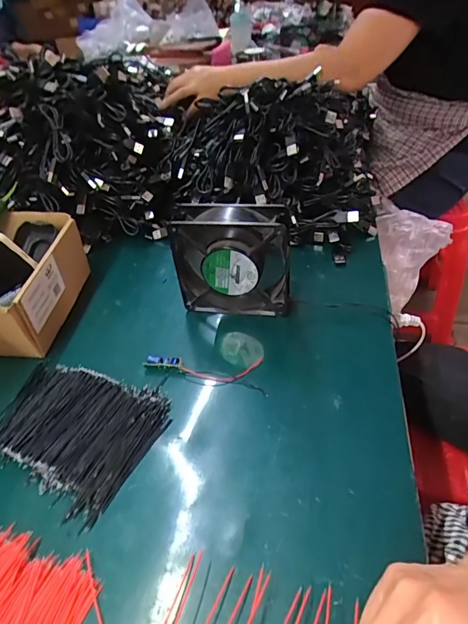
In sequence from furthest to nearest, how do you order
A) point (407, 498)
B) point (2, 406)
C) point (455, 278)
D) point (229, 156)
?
point (455, 278), point (229, 156), point (2, 406), point (407, 498)

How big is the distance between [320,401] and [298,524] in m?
0.112

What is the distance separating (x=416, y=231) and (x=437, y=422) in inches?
16.14

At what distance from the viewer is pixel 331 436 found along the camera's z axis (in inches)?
14.19

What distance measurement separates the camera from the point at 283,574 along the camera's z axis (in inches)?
11.17

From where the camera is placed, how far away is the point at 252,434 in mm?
363

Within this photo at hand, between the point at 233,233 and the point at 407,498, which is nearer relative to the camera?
the point at 407,498

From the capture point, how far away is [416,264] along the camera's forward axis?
34.80 inches

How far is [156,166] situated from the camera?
24.55 inches

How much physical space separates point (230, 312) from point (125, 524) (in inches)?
9.67

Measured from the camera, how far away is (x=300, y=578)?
281mm

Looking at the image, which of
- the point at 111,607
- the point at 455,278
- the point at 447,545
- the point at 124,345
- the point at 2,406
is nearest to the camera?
the point at 111,607

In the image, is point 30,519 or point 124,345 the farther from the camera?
point 124,345

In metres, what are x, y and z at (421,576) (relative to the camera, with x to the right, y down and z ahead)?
(0.100, 0.142, 0.224)

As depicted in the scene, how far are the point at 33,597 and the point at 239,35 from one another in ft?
5.593

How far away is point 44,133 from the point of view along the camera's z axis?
545 mm

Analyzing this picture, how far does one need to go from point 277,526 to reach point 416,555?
9.6 centimetres

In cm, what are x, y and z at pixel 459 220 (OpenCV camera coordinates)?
(57.0, -23.1, 105.8)

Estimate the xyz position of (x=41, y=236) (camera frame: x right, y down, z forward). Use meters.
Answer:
(-0.244, -0.095, 0.528)

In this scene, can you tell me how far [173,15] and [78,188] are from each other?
1.039 metres

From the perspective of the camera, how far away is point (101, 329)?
0.486 metres

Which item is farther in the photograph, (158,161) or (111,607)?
(158,161)

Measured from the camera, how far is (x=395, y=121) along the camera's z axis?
37.78 inches
